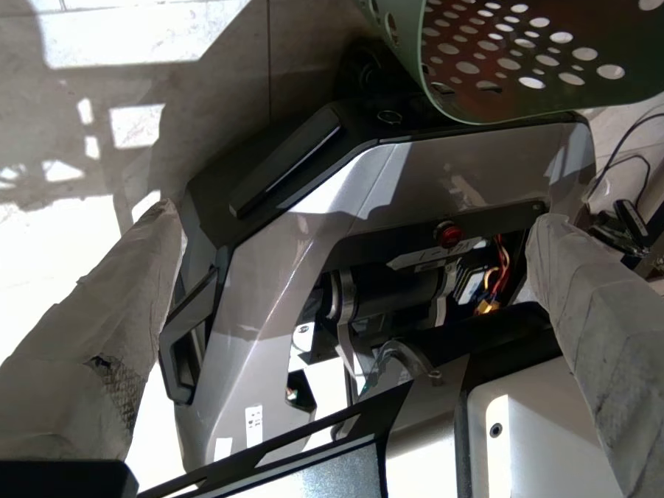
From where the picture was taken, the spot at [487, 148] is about 45 cm away.
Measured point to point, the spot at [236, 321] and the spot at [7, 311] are 41 cm apart.
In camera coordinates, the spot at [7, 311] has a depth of 68 cm.
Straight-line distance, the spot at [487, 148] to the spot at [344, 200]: 14 cm.
